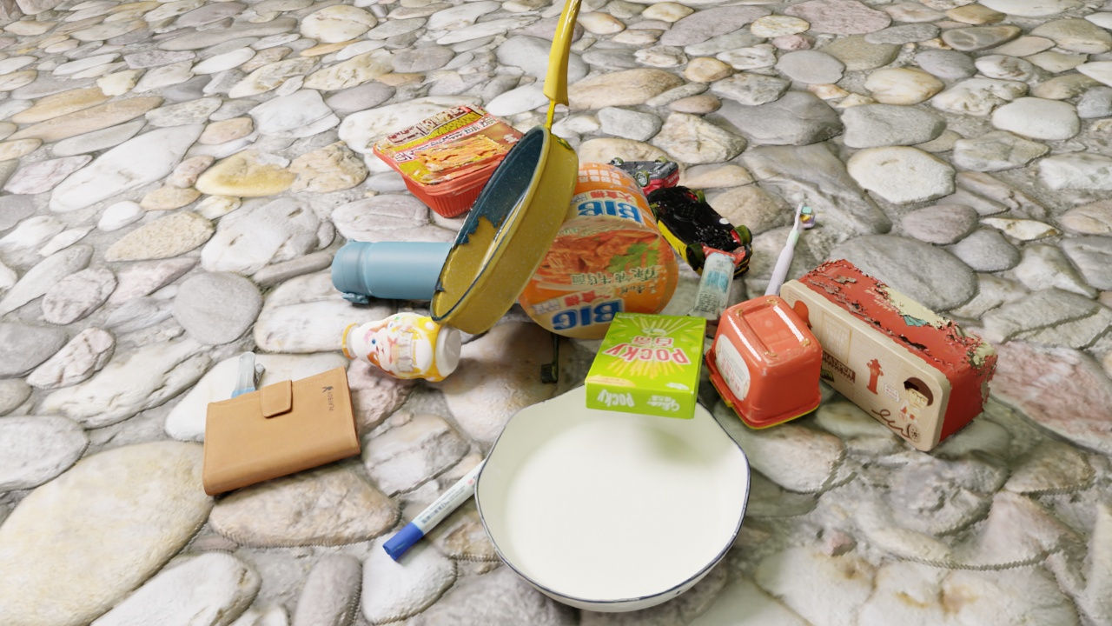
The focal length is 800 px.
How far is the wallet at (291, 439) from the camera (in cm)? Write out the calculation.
Opposite edges: (203, 456), (354, 412)
Physical size across the line of sight ≈ 14.1 cm
Apparent size = sqrt((354 - 203)^2 + (456 - 412)^2) = 157 px
Depth = focal length * physical size / apparent size = 800 * 14.1 / 157 = 71.8 cm
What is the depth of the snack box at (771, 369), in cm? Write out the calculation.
Opposite edges: (763, 296), (763, 428)
Physical size across the line of sight ≈ 11.1 cm
Apparent size = 428 - 296 = 132 px
Depth = focal length * physical size / apparent size = 800 * 11.1 / 132 = 67.3 cm
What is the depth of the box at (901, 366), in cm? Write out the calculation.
Opposite edges: (785, 282), (978, 414)
Physical size across the line of sight ≈ 19.6 cm
Apparent size = sqrt((978 - 785)^2 + (414 - 282)^2) = 234 px
Depth = focal length * physical size / apparent size = 800 * 19.6 / 234 = 67.0 cm
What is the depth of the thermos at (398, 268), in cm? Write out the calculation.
Opposite edges: (330, 267), (443, 267)
Physical size across the line of sight ≈ 12.1 cm
Apparent size = 443 - 330 = 113 px
Depth = focal length * physical size / apparent size = 800 * 12.1 / 113 = 85.7 cm
